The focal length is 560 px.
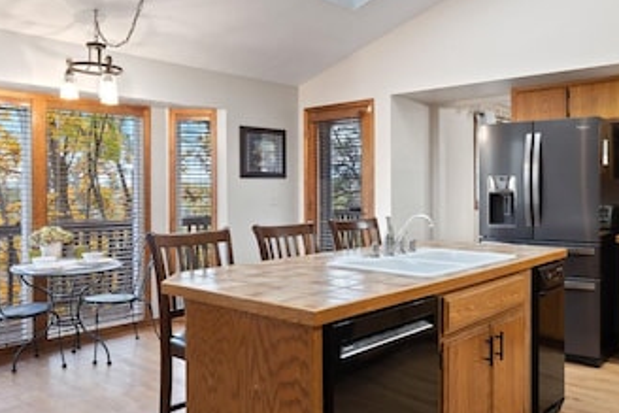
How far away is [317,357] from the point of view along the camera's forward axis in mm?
1615

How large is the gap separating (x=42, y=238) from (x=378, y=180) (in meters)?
2.81

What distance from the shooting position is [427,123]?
5.59m

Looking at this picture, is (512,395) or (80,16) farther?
(80,16)

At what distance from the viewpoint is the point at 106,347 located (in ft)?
14.6

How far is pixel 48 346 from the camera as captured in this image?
461 centimetres

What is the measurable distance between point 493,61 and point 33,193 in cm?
371

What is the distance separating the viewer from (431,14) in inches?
189

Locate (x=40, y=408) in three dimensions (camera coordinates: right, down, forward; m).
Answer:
(-1.52, 1.15, 3.36)

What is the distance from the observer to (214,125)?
536cm

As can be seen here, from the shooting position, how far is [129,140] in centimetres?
503

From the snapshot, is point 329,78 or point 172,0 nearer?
point 172,0

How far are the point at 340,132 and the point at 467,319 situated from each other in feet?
12.1

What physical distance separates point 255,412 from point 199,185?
3.79 metres

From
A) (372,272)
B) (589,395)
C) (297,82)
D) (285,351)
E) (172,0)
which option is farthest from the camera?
(297,82)

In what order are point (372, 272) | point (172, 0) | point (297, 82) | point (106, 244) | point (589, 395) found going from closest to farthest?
point (372, 272) < point (589, 395) < point (172, 0) < point (106, 244) < point (297, 82)

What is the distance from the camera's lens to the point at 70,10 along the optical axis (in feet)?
12.7

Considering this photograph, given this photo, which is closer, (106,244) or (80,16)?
(80,16)

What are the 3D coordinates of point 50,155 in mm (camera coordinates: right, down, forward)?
(-2006, -401, 4565)

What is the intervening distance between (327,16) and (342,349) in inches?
136

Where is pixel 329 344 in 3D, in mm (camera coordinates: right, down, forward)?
(63, 397, 1631)

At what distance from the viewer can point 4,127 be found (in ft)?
14.3

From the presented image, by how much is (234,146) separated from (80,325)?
79.3 inches
